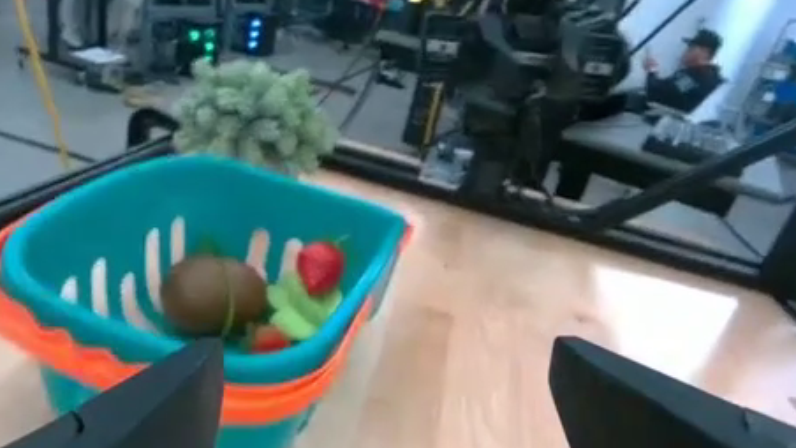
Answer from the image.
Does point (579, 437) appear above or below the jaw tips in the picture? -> Below.
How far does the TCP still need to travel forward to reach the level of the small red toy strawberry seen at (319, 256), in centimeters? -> ~24 cm.
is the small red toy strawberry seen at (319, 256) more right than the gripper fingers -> No.
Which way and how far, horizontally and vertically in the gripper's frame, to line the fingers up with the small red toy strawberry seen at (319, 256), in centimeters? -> Left by 2 cm, down by 6 cm.
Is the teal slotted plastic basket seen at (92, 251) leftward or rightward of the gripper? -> Left.
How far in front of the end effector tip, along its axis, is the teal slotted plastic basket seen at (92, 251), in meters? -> ~0.20 m.
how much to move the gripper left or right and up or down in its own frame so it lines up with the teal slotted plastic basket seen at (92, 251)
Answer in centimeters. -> Left by 15 cm, down by 4 cm.
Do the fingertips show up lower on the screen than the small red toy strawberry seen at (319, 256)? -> Yes.
